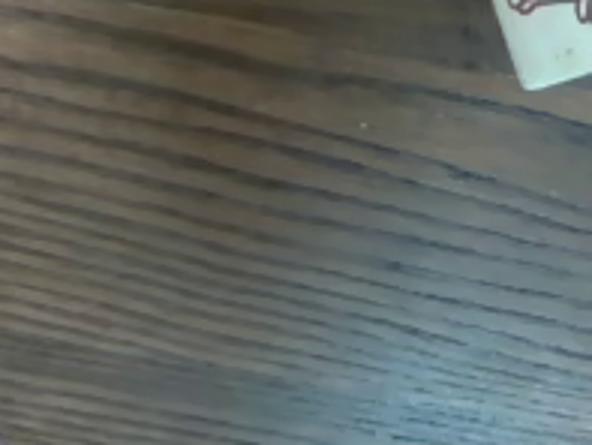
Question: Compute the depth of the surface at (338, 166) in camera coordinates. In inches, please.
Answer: 7.3

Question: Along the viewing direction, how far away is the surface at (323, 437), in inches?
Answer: 8.3

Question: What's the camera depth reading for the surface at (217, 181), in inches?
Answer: 7.6

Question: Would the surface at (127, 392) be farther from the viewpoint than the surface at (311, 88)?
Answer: Yes

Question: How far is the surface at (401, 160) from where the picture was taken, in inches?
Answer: 7.2

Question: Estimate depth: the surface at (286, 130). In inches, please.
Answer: 7.3

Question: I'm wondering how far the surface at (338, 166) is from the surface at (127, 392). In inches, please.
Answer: 2.7

